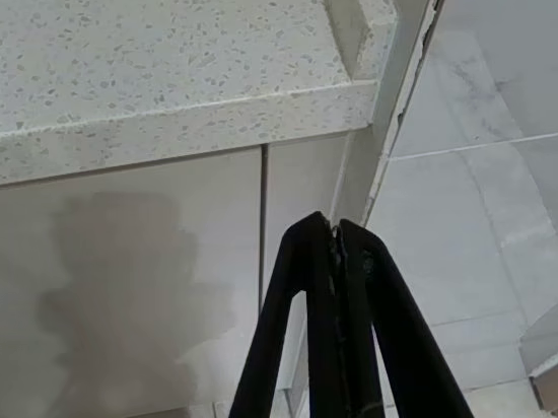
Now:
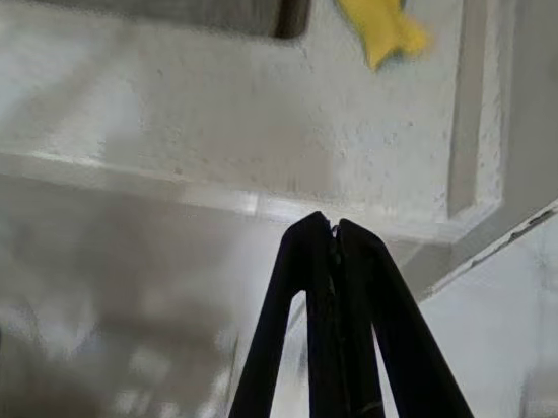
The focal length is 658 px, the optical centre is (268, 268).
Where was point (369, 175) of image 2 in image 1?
[245, 63]
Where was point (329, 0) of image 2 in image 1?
out of view
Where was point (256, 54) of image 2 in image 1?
out of view
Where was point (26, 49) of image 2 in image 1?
out of view
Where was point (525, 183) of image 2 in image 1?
out of view
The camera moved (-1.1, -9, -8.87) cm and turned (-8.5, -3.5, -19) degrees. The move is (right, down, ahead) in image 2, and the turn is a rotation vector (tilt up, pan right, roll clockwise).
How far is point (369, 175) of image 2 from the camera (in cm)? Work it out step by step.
Match in image 1: (245, 63)
Lens distortion: small
Without the rotation = (245, 63) rotated by (8.5, 3.5, 19) degrees = (373, -38)
Shift in y = -38 - 175 = -213 px
Pixels from centre = -38 - 268 = -306 px
Depth = (focal length · move down - pixels from centre · move ahead) / shift = (658 · (-9) - (-306) · (-8.87)) / (-213) = (-5922 - 2714.22) / (-213) = -8636.22 / (-213) = 40.5 cm
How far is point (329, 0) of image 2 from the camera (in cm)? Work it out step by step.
Match in image 1: out of view, so can't triangulate
Depth ≈ 43.5 cm
